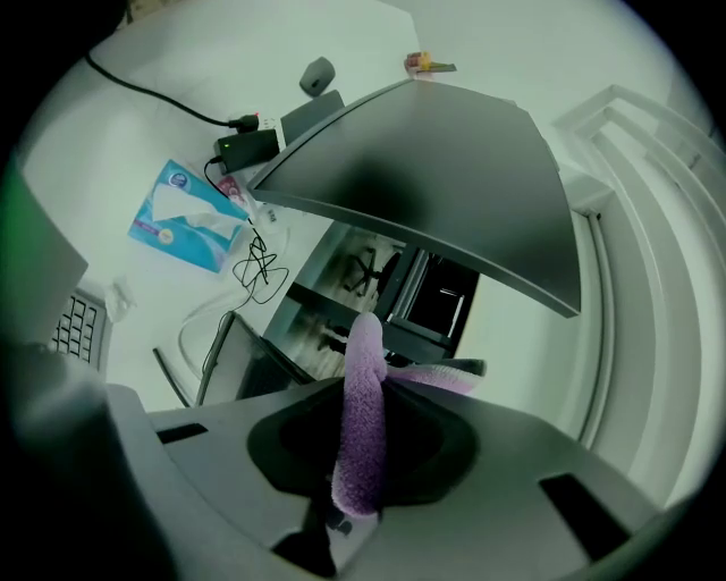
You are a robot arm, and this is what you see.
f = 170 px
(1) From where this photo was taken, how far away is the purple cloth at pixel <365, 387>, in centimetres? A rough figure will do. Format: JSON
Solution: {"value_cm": 9}
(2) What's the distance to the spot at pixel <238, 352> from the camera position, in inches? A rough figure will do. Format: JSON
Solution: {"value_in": 7}
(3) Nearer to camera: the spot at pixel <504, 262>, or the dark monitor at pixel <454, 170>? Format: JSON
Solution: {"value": "spot at pixel <504, 262>"}
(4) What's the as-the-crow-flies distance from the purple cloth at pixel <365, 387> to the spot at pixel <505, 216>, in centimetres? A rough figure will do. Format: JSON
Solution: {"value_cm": 17}
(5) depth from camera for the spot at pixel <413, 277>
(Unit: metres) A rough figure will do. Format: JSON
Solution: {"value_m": 0.70}
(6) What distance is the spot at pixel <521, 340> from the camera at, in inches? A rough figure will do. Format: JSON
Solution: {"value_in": 17}
